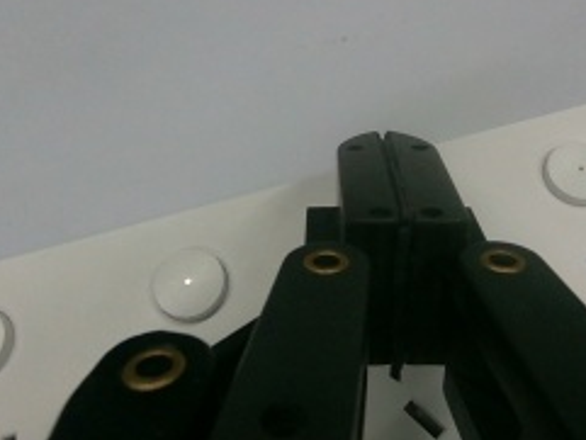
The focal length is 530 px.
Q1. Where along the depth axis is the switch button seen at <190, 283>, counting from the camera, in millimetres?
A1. 105 millimetres.

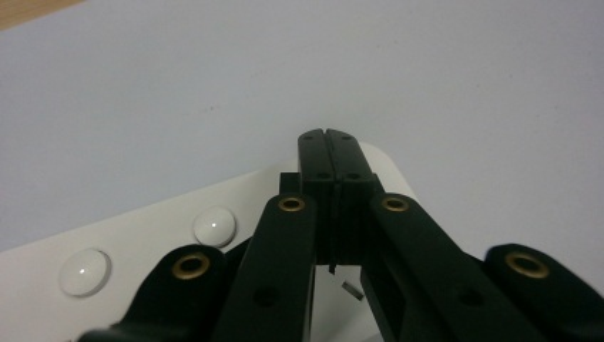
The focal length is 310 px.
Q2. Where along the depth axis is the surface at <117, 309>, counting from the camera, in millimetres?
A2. 93 millimetres.

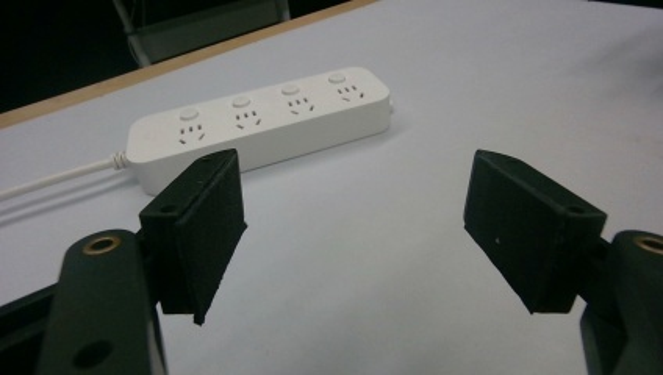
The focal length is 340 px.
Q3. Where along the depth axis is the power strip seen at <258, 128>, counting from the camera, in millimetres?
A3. 246 millimetres.

